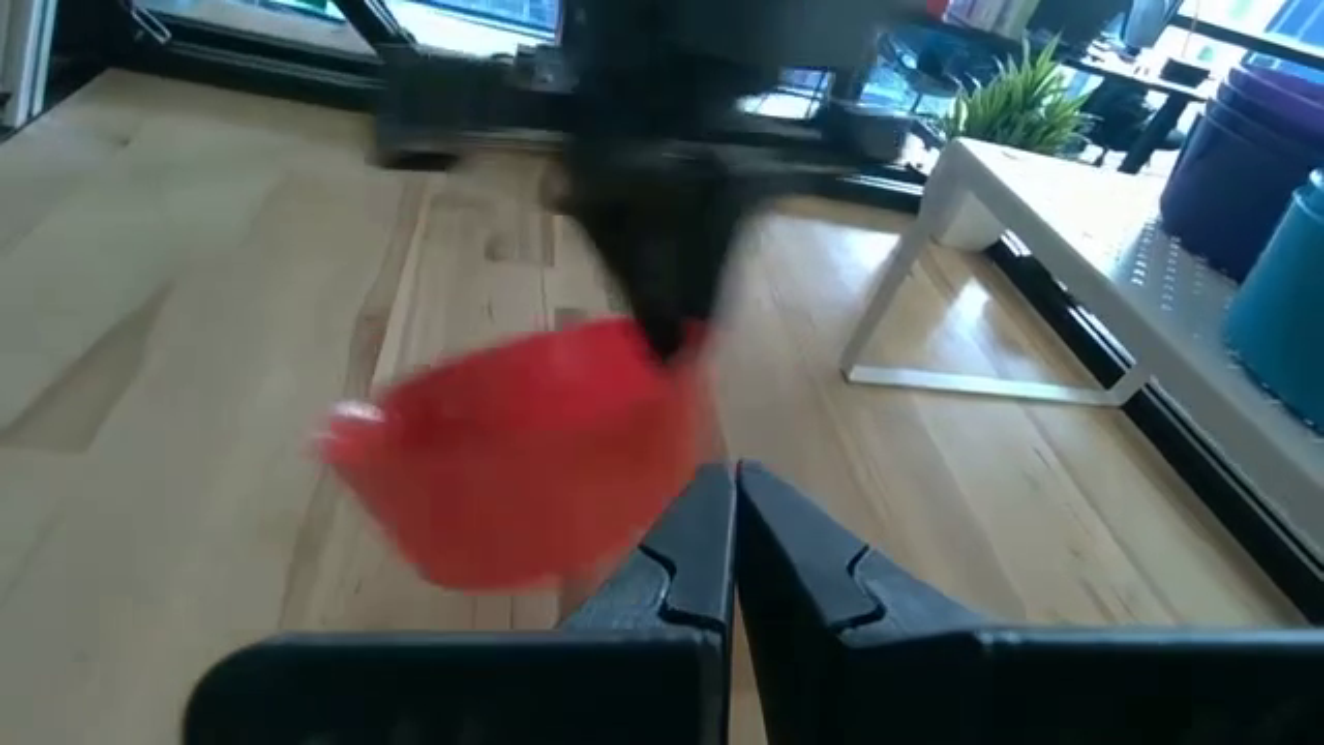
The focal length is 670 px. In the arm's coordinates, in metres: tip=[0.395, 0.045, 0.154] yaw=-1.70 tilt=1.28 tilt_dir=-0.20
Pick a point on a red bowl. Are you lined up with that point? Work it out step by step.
Red bowl: pixel (489, 516)
Spot straight below the gripper: below the image
Offset right in the image ≈ -0.049 m
Offset up in the image ≈ 0.051 m
Image right, in the arm's axes = (cos(yaw), sin(yaw)) = (cos(-1.70), sin(-1.70)) = (-0.129, -0.992)
Image up, in the arm's axes = (-sin(yaw), cos(yaw)) = (0.992, -0.129)
Move = offset right × image right + offset up × image up = -0.049 × (-0.129, -0.992) + 0.051 × (0.992, -0.129) = (0.057, 0.042) m
Target = tip + move = (0.395, 0.045) + (0.057, 0.042) = (0.452, 0.087) m
Length of the move = √(0.057² + 0.042²) = 0.071 m
Lined up (within 0.02 m)? 0.071 ≥ 0.02, so no
